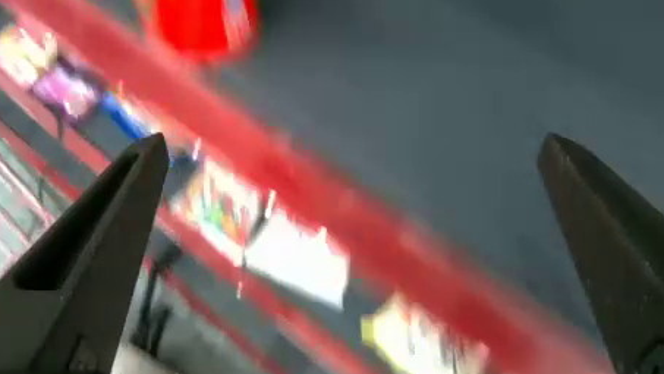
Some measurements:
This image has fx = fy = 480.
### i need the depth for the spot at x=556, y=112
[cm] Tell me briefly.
That's 27.0 cm.

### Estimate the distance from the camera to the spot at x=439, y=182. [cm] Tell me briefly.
Its depth is about 24.3 cm.

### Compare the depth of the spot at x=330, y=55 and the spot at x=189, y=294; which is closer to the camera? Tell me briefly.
The spot at x=330, y=55.

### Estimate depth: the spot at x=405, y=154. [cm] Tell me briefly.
About 24.9 cm from the camera.

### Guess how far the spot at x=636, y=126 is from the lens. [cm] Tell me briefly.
The spot at x=636, y=126 sits about 26.9 cm away.

